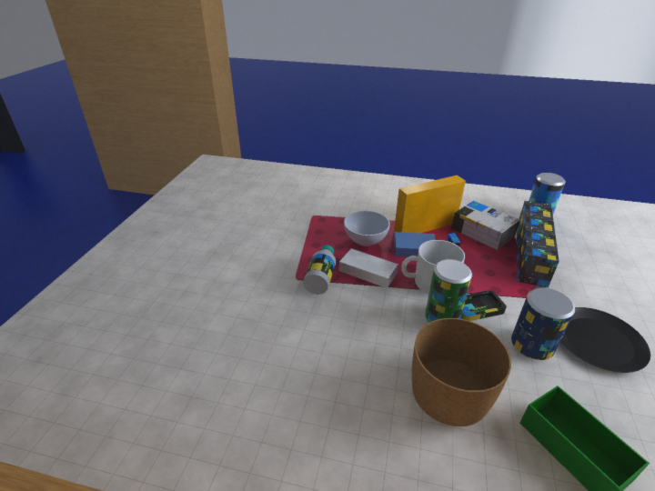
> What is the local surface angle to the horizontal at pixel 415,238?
0°
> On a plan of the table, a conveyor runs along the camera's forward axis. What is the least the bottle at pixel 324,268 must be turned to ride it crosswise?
78°
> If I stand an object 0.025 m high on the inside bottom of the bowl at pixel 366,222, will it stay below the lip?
yes
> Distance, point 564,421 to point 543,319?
0.154 m
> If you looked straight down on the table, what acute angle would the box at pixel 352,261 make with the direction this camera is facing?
61°
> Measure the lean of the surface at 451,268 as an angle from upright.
90°
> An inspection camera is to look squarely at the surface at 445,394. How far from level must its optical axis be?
1°
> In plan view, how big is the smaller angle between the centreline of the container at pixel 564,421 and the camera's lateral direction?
60°
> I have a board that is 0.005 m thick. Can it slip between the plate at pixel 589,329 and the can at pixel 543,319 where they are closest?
yes
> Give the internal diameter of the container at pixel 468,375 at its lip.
0.135 m
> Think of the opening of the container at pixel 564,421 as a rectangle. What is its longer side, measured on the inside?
0.131 m
